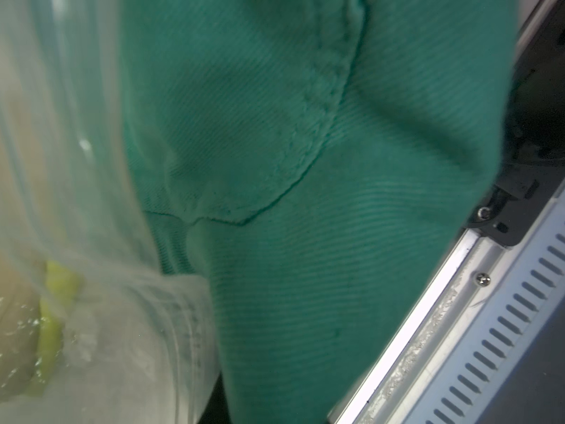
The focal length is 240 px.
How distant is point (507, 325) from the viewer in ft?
0.683

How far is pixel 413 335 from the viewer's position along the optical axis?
21.4cm

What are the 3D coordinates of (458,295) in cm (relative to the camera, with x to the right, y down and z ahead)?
(14.6, 6.5, 21.3)

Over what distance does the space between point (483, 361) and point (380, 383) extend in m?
0.083

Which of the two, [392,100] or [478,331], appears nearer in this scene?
[392,100]

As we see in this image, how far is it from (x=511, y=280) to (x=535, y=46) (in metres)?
0.180

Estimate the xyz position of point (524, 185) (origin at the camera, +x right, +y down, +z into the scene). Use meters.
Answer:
(0.186, -0.019, 0.200)

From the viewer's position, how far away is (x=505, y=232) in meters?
0.204

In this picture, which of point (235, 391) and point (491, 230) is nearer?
point (235, 391)

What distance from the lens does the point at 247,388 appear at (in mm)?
66

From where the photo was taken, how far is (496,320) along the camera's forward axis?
0.686 ft

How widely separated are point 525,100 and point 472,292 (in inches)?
5.74

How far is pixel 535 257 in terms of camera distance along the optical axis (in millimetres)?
209

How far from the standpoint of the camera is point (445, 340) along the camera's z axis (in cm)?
21.2

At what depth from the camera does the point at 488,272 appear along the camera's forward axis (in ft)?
0.692

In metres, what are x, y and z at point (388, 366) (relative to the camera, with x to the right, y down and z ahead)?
(0.090, 0.125, 0.214)

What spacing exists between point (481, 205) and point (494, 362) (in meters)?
0.119

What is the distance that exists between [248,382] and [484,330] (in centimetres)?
22.9

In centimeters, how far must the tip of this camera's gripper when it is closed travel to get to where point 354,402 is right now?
17.4

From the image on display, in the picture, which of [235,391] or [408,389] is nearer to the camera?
[235,391]

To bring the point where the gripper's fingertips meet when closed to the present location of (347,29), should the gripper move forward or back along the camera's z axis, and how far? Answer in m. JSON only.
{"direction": "back", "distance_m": 0.044}

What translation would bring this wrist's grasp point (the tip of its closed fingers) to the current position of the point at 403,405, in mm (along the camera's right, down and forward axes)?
(108, 104, 116)

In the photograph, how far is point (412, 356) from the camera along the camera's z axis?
0.700ft

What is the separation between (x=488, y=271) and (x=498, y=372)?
76mm

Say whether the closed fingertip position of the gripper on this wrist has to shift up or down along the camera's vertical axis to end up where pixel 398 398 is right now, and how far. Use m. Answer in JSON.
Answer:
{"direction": "down", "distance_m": 0.099}
